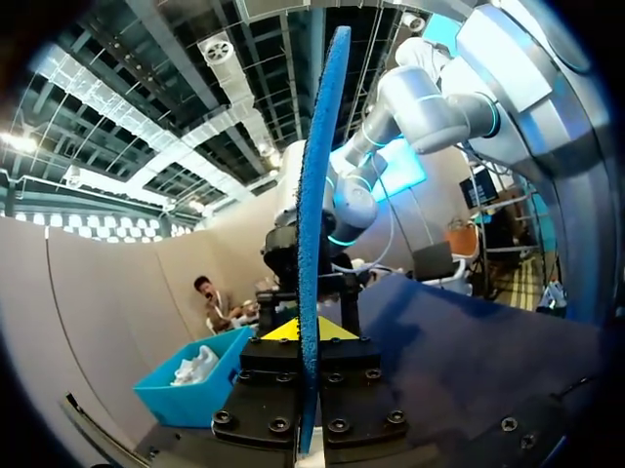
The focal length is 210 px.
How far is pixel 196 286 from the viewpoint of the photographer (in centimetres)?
202.1

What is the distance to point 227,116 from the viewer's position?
12.630 feet

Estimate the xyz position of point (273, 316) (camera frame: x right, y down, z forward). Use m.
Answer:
(-0.048, 0.100, 0.251)

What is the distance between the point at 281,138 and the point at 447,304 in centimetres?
688.0

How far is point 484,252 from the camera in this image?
1.288 meters

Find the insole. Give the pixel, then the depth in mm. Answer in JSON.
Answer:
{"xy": [312, 215], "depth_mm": 67}

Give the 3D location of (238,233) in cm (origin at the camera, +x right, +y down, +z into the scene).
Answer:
(-89.1, -6.6, 245.1)

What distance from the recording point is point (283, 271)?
0.240m

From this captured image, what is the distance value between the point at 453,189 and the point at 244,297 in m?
2.894

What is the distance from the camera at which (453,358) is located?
270mm

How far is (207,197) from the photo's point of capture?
6.621 meters

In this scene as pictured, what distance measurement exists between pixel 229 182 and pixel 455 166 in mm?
6122

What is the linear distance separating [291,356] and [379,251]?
85.01 inches

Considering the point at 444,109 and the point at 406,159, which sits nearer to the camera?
the point at 444,109

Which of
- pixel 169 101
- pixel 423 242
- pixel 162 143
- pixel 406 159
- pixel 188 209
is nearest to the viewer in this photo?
pixel 406 159

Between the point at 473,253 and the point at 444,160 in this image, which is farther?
the point at 444,160

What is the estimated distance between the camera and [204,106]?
3649 millimetres

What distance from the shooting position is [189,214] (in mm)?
6550
